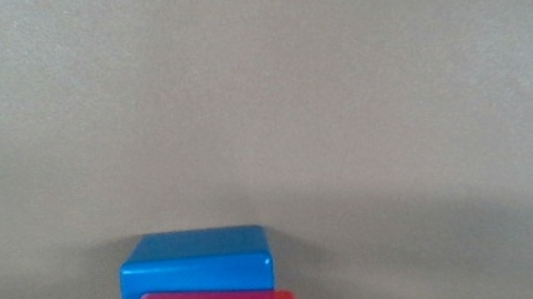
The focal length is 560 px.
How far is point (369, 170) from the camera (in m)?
0.225
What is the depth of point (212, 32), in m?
0.216
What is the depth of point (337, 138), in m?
0.223
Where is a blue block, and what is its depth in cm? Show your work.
Location: (213, 259)
Endpoints: (121, 282), (268, 249)
Size in the image = sqrt((268 - 121)^2 + (282 - 249)^2) = 151 px
Physical size ≈ 4.9 cm
Distance from the camera = focal length * physical size / size in the image = 560 * 4.9 / 151 = 18.2 cm
